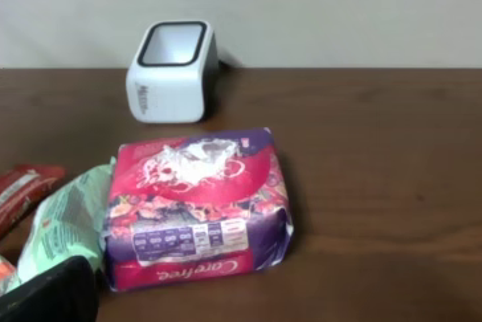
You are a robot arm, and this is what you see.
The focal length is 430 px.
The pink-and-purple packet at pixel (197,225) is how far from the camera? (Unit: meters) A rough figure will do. 0.28
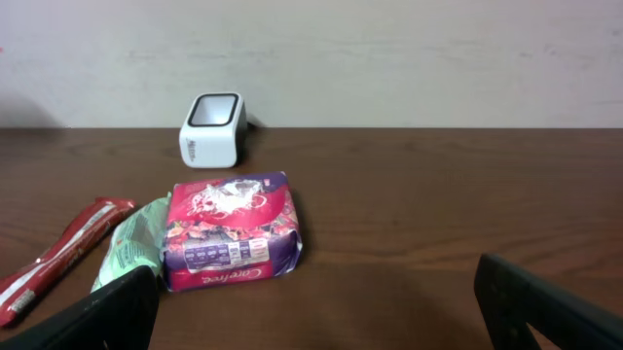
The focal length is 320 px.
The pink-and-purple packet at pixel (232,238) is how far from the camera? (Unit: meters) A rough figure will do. 0.28
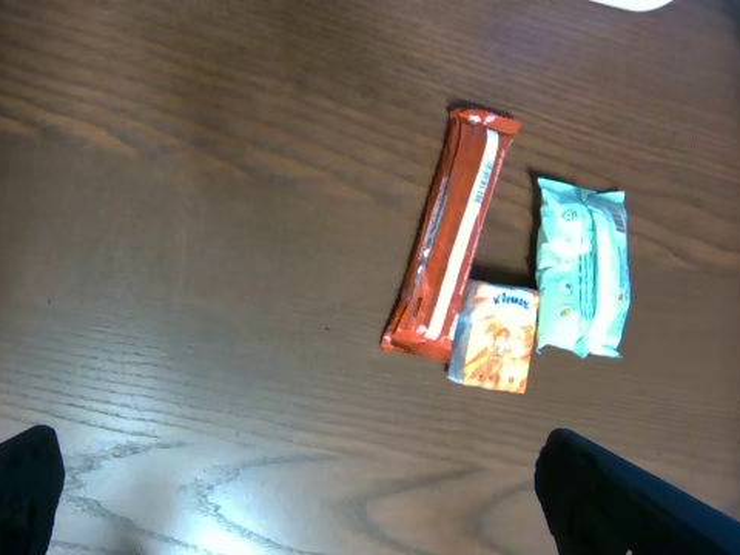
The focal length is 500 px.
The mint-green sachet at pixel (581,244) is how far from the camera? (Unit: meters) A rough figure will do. 0.34
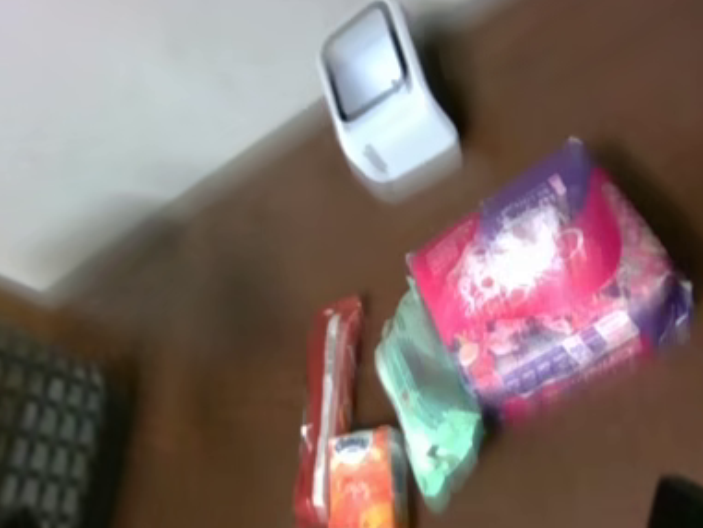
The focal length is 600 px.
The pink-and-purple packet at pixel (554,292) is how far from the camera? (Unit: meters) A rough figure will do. 0.32
